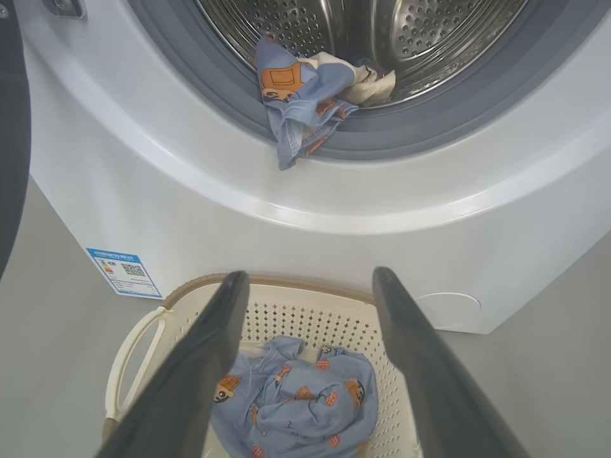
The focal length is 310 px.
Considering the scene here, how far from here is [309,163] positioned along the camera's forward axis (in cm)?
28.4

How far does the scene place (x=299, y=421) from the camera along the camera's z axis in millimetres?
351

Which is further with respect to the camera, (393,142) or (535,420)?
(535,420)

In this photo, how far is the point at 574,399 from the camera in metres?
0.425

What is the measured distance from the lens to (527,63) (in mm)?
202

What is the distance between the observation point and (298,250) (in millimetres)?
352

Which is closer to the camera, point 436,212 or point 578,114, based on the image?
point 578,114

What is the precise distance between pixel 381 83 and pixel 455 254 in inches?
7.58

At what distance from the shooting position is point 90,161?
0.920 feet

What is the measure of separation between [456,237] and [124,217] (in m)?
0.345

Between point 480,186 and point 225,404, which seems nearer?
point 480,186

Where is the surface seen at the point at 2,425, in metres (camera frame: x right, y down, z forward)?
(-0.369, 0.239, 0.378)

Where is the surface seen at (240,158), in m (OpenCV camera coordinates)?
(-0.059, -0.063, 0.285)

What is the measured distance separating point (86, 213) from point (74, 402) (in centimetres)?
25.1

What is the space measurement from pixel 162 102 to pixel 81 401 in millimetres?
392

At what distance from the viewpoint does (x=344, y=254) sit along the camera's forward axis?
13.78 inches

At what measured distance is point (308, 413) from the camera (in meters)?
0.353
